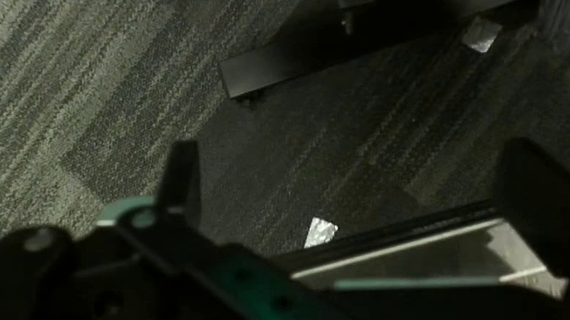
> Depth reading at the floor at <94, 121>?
Around 41.1 inches
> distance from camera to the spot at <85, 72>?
Around 41.6 inches
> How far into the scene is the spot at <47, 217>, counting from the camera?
Around 40.8 inches
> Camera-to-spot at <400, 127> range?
Around 37.4 inches
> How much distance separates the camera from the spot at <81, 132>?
Around 41.2 inches
